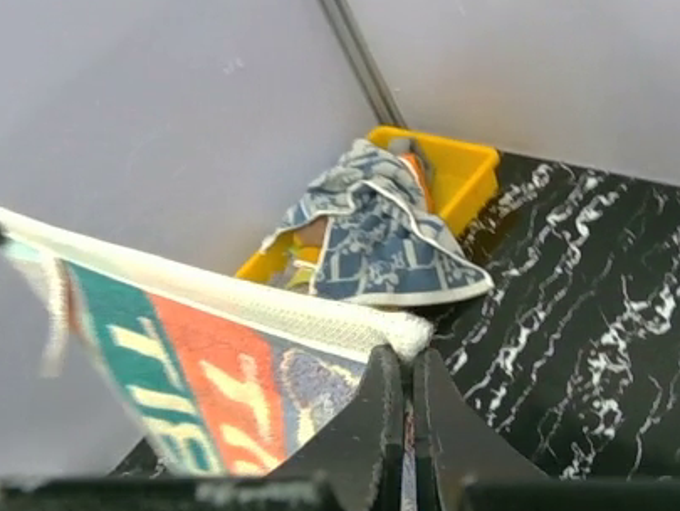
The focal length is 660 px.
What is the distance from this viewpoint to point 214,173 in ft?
3.093

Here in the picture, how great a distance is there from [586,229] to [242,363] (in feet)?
2.284

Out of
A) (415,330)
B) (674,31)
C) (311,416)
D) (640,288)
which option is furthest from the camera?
(640,288)

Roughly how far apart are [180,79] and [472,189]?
1.328 ft

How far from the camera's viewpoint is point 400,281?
808 millimetres

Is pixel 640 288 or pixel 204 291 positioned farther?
pixel 640 288

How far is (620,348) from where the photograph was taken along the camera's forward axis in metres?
0.678

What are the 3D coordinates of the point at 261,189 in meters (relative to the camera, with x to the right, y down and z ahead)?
(-0.115, -0.098, 1.002)

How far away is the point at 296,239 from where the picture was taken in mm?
933

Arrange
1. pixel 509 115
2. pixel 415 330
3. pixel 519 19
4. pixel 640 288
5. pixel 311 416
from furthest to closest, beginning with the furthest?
pixel 509 115 > pixel 519 19 > pixel 640 288 > pixel 311 416 > pixel 415 330

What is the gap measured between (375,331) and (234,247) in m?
0.862

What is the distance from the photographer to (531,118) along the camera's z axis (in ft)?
2.924

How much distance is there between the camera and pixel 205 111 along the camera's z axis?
0.910 m

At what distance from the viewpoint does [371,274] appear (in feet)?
2.711

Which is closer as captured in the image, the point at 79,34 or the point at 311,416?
the point at 311,416

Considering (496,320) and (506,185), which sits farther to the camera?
(506,185)

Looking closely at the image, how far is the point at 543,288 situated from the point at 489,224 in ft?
0.480

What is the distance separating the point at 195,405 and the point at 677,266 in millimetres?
639

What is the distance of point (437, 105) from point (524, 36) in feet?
0.802

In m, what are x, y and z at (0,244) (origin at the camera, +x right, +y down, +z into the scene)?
(-0.149, -0.005, 0.308)

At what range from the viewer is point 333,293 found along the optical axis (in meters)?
0.835

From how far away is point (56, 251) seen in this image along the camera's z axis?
0.277 m

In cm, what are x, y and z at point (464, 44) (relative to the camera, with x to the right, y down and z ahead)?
(16.6, -28.1, 87.0)
